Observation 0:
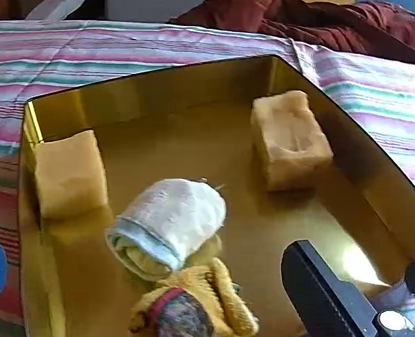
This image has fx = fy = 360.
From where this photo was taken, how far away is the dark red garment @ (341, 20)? Approx. 625 mm
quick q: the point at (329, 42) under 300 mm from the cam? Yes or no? No
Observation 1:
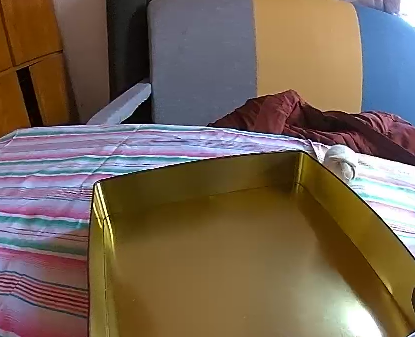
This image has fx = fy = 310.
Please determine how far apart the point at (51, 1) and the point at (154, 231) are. Approx. 1388 mm
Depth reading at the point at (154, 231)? Approx. 331 mm
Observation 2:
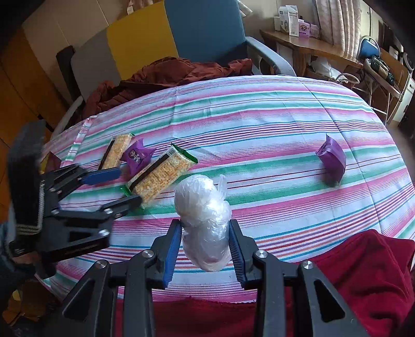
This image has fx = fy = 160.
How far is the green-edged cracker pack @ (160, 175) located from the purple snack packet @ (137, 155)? Approx. 58 mm
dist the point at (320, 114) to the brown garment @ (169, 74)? Approx. 445 mm
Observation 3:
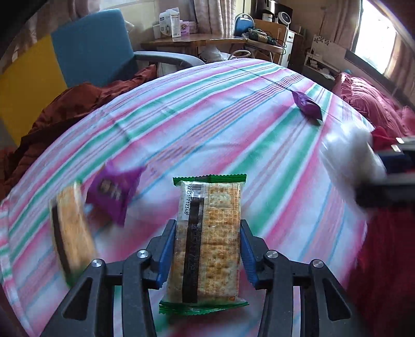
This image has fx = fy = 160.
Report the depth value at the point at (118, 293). Approx. 91 mm
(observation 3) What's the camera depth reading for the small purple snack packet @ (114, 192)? Approx. 111 mm
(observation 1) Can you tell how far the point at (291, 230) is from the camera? Approx. 334 mm
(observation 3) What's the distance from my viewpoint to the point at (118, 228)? Approx. 122 mm
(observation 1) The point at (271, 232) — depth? Approx. 330 mm
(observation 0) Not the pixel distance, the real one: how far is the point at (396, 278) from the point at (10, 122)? Approx. 411 mm
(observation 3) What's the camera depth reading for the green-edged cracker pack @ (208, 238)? Approx. 97 mm
